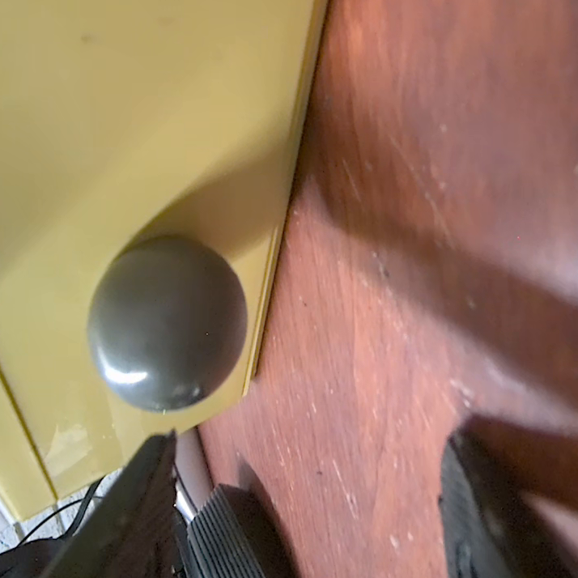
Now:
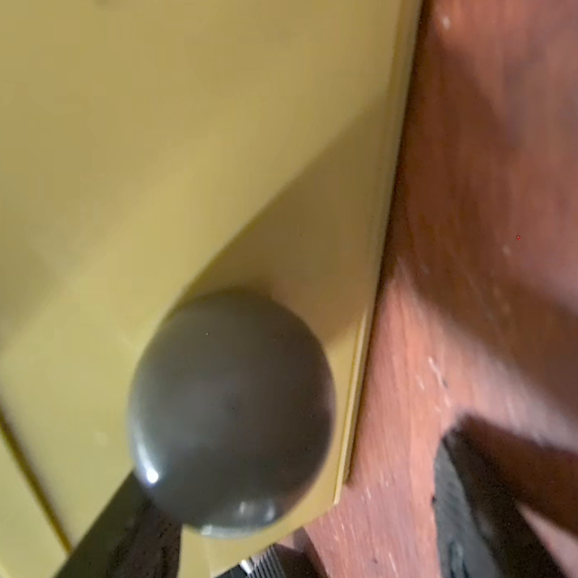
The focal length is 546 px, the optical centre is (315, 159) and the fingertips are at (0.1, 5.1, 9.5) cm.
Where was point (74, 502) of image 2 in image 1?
[34, 398]
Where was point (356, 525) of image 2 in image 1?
[301, 441]
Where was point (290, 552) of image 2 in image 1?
[236, 491]
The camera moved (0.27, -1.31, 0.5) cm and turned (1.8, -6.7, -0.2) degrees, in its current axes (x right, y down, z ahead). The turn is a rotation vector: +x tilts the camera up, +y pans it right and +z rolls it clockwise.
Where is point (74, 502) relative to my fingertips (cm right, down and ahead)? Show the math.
Match in image 1: (34, 398)
Lens distortion: small
Corrected for the turn = (34, 398) rotated by (-1.8, 6.7, 0.2) degrees = (106, 405)
Shift in y = 405 - 502 = -97 px
Pixels from centre = 405 - 159 = 246 px
Depth = (focal length * move down - pixels from centre * move ahead) / shift = (546 * (-1.31) - 246 * 0.5) / (-97) = (-715.26 - 123) / (-97) = -838.26 / (-97) = 8.6 cm
Right of the camera ~ -3.8 cm
Down from the camera ~ 5.1 cm
Offset = (right, down, depth) - fingertips = (-3.8, 5.1, 8.6) - (0.1, 5.1, 9.5) = (-3.9, 0.0, -0.9) cm
Between the fingers? maybe
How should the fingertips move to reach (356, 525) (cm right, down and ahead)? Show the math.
Match in image 1: (301, 441)
Lens distortion: small
Corrected for the turn = (301, 441) rotated by (-1.8, 6.7, 0.2) degrees = (364, 464)
Shift in y = 464 - 525 = -61 px
Pixels from centre = 464 - 159 = 305 px
Depth = (focal length * move down - pixels from centre * move ahead) / shift = (546 * (-1.31) - 305 * 0.5) / (-61) = (-715.26 - 152.5) / (-61) = -867.76 / (-61) = 14.2 cm
Right of the camera ~ 1.1 cm
Down from the camera ~ 8.9 cm
Offset = (right, down, depth) - fingertips = (1.1, 8.9, 14.2) - (0.1, 5.1, 9.5) = (1.0, 3.8, 4.7) cm
Between the fingers? no
